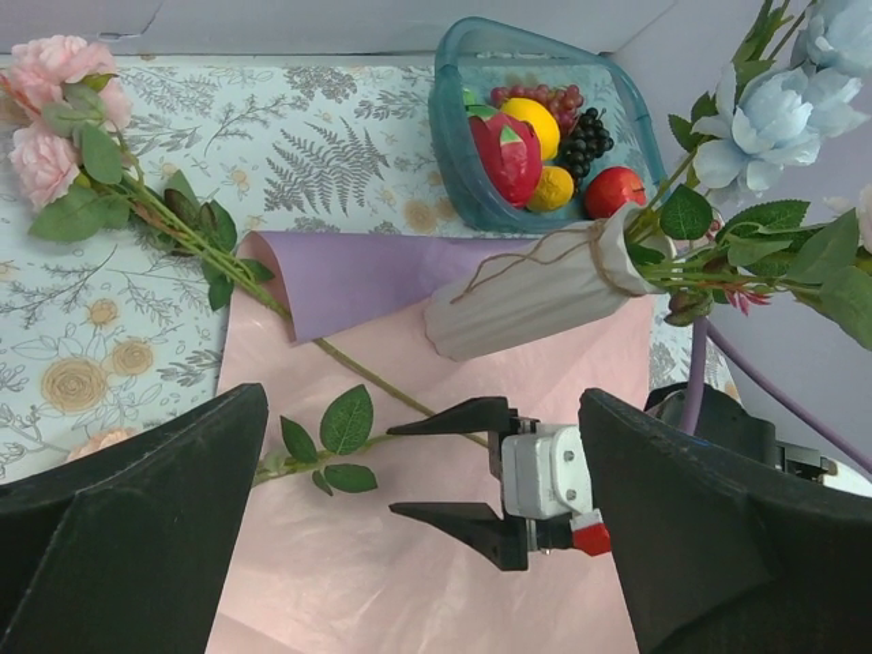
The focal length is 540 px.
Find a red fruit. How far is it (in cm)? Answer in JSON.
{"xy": [616, 187], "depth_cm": 70.4}
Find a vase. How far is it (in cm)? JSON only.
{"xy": [532, 293], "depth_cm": 43.3}
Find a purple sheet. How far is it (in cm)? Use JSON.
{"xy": [346, 279], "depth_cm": 48.6}
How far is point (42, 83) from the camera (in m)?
0.351
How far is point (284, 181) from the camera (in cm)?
50.3
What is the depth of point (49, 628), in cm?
6.8
